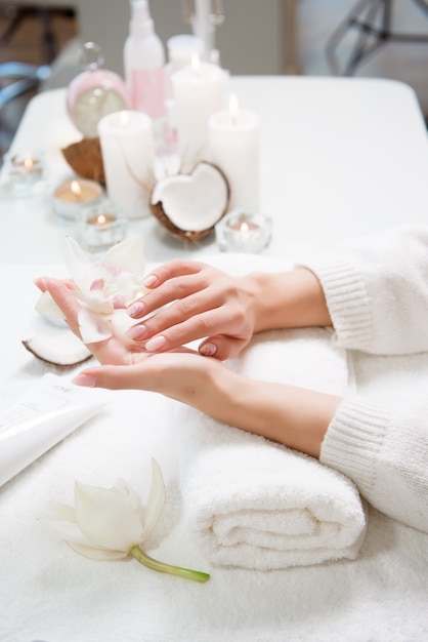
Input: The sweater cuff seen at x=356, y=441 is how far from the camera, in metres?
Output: 1.289 metres
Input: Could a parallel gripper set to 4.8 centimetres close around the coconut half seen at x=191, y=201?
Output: no
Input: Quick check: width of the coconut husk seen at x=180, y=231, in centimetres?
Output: 10.2 centimetres
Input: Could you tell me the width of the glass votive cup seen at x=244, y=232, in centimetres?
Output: 7.3 centimetres
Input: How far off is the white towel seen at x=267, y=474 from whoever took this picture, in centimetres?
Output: 125.3 centimetres
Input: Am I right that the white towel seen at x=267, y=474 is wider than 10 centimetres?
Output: yes
